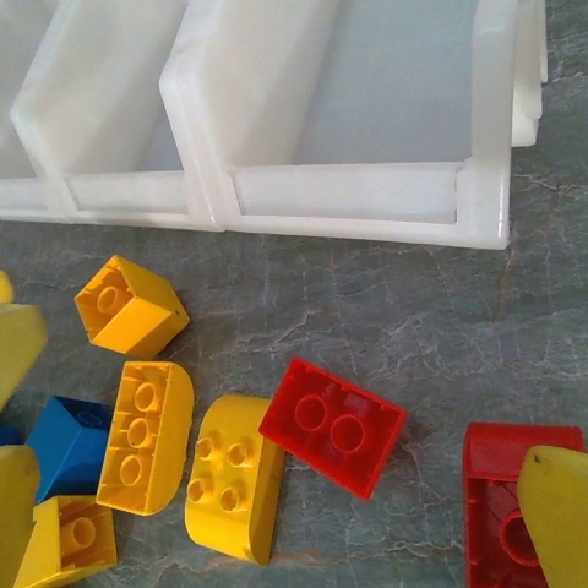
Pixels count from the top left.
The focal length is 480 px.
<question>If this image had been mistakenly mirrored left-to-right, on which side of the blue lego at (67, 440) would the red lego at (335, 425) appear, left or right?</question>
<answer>left</answer>
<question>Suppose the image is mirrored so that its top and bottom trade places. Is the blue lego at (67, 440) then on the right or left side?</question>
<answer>left</answer>
